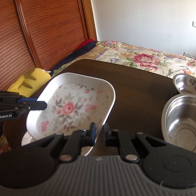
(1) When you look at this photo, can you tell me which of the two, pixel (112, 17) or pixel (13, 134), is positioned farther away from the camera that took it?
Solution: Pixel (112, 17).
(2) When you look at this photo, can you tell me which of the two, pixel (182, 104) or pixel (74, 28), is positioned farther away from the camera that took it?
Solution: Pixel (74, 28).
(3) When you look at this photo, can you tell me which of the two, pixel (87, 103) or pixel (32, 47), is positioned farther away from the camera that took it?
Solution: Pixel (32, 47).
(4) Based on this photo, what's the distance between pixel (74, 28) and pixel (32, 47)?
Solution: 52.9 centimeters.
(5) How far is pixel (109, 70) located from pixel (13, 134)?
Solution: 40.7 centimeters.
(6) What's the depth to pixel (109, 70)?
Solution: 41.1 centimeters.
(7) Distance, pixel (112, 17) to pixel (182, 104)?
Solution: 216.1 centimeters.
